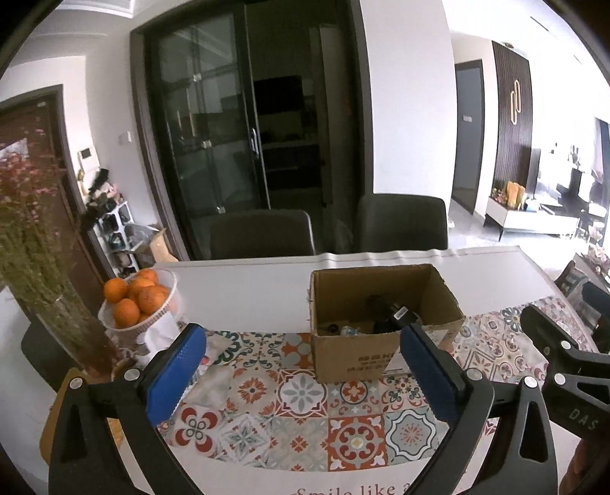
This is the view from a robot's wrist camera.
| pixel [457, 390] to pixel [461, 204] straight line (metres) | 3.756 |
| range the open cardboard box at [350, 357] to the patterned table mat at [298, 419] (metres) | 0.148 |
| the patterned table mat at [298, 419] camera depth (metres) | 0.318 |
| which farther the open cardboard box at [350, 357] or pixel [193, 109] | pixel [193, 109] |
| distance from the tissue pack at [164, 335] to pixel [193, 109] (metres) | 1.544 |
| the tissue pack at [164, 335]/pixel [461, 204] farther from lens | pixel [461, 204] |
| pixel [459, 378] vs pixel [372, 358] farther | pixel [372, 358] |
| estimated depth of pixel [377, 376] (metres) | 0.360 |
